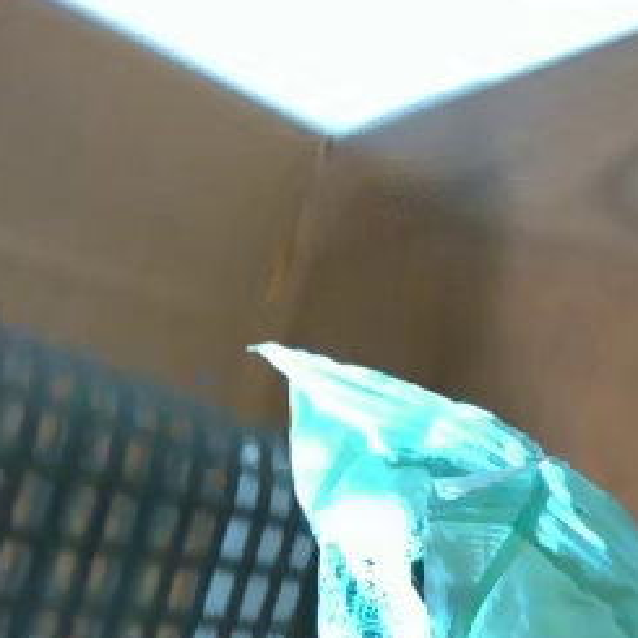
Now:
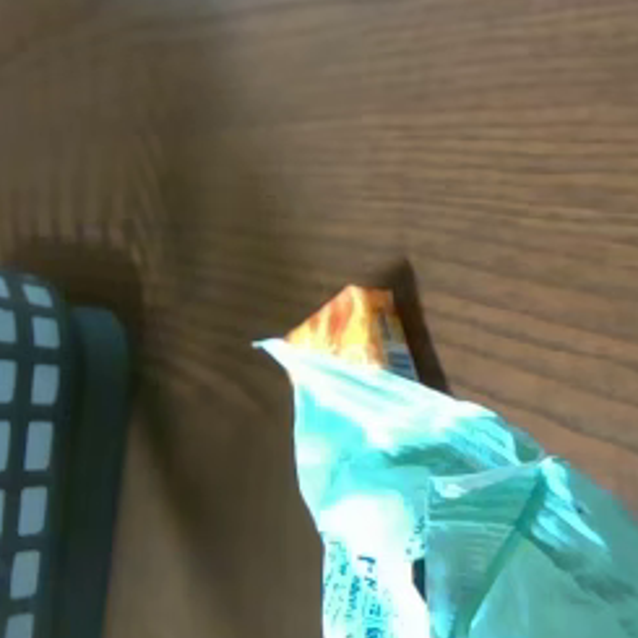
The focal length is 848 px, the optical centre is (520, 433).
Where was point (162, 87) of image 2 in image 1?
[445, 312]
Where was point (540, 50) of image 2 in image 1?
out of view
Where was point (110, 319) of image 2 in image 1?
hidden
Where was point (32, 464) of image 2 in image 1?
[278, 615]
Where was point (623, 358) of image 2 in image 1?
out of view
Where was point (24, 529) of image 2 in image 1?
out of view
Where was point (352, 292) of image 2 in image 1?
hidden
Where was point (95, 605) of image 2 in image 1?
out of view
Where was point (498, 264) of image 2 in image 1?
out of view
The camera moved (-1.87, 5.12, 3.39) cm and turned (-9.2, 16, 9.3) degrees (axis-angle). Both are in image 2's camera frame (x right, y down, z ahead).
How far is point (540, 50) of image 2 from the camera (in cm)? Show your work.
In image 1: out of view, so can't triangulate
Estimated depth ≈ 31.4 cm
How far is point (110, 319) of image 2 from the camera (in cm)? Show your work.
In image 1: hidden, so can't triangulate
Estimated depth ≈ 50.2 cm
